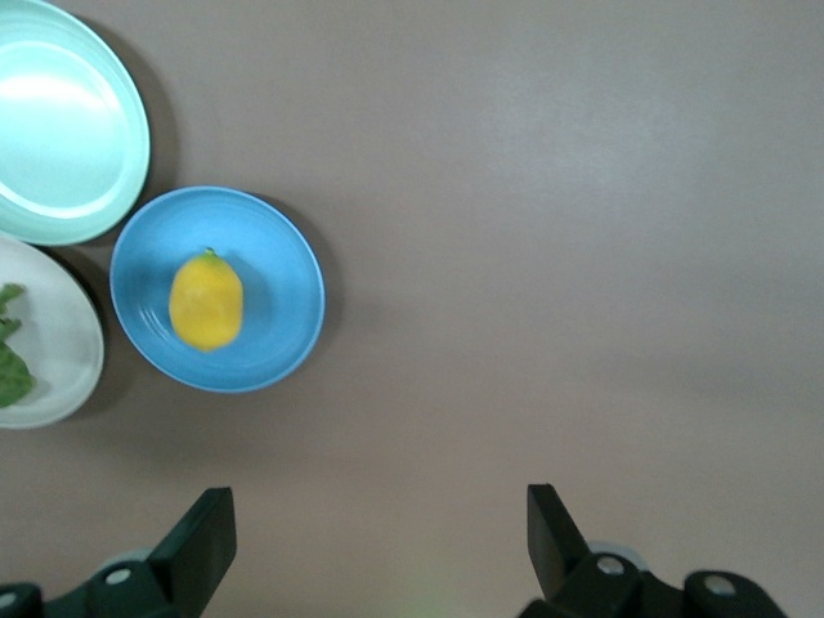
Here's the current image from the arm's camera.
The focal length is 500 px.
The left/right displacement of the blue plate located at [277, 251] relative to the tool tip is 11.5cm left.
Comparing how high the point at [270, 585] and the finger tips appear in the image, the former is lower.
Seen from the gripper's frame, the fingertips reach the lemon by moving 16.4cm left, 3.8cm up and 26.8cm forward.
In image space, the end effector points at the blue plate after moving up.
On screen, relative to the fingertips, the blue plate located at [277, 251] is higher.
